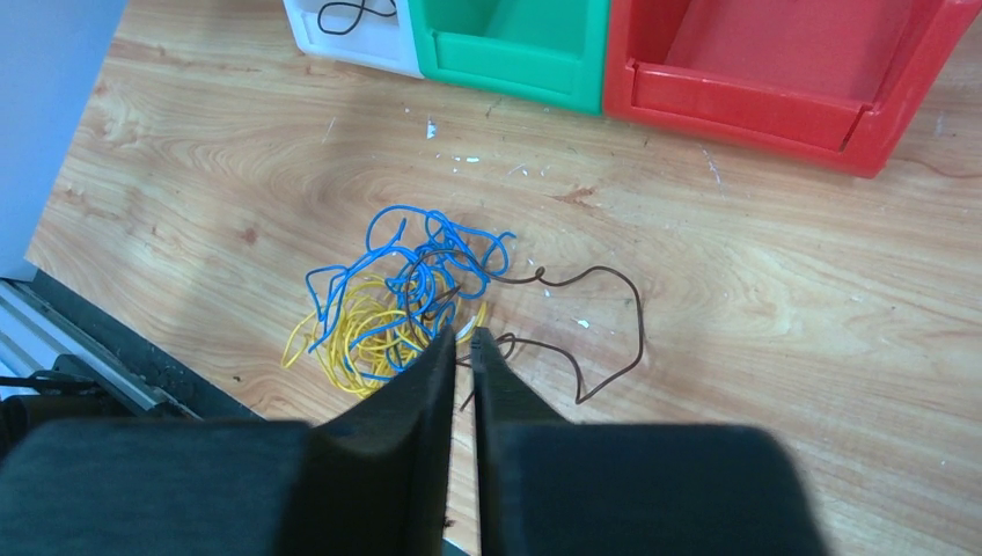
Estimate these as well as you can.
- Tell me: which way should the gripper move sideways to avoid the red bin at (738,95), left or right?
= left
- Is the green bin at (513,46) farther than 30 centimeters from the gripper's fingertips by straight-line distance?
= No
